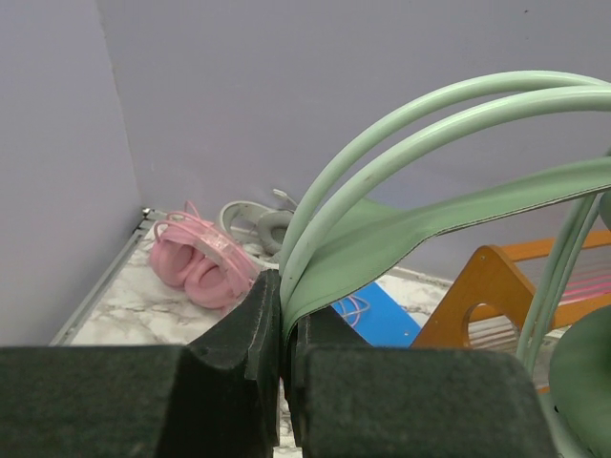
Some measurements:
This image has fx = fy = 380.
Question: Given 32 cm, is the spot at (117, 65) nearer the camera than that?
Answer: No

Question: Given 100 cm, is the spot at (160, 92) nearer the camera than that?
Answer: Yes

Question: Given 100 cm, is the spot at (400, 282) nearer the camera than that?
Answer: Yes

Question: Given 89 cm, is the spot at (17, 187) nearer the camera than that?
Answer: Yes

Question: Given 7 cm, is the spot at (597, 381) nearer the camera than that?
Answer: No

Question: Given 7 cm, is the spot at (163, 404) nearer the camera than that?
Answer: Yes

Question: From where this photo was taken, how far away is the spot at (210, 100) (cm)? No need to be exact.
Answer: 62 cm

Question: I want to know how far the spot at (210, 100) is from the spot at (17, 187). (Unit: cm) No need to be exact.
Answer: 30 cm

